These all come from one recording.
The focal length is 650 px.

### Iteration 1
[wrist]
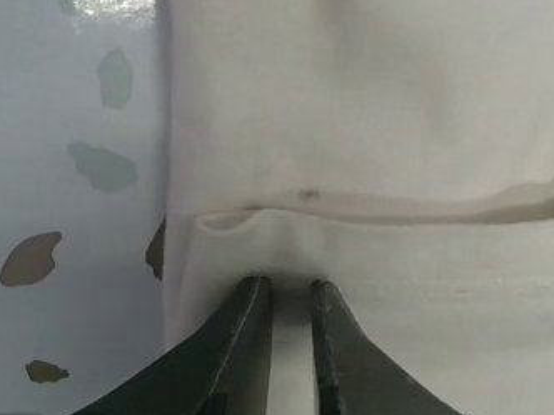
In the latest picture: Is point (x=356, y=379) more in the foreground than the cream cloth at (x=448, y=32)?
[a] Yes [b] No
a

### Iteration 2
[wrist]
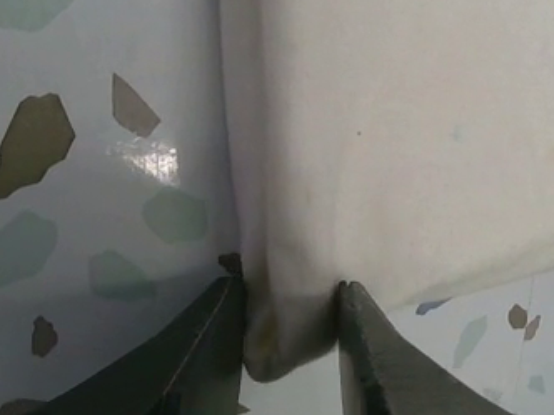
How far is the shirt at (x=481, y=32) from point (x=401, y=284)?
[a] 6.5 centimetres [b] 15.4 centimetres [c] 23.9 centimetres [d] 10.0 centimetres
a
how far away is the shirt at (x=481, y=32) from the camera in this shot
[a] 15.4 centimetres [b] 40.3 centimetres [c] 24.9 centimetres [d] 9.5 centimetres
a
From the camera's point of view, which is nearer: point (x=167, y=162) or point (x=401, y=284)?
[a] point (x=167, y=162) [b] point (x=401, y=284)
a
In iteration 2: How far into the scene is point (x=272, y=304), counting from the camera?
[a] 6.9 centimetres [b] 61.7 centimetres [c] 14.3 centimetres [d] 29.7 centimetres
c
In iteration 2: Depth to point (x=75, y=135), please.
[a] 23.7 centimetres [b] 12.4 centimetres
b
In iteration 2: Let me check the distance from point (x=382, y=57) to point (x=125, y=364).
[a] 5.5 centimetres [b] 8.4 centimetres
b
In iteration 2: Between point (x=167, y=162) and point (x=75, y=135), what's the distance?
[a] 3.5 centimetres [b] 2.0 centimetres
b
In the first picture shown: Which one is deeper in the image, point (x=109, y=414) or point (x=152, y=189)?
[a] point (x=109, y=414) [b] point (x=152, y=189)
b
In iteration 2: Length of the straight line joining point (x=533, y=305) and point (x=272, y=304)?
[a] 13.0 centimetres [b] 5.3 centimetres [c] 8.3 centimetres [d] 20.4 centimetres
a
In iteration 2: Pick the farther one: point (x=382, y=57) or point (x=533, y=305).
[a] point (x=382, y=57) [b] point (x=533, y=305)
b
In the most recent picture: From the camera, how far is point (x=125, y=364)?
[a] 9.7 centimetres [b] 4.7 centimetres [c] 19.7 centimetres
a
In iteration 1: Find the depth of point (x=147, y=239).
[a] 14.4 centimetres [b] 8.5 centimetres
a
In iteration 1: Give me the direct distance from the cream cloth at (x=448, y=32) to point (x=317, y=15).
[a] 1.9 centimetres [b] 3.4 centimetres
b
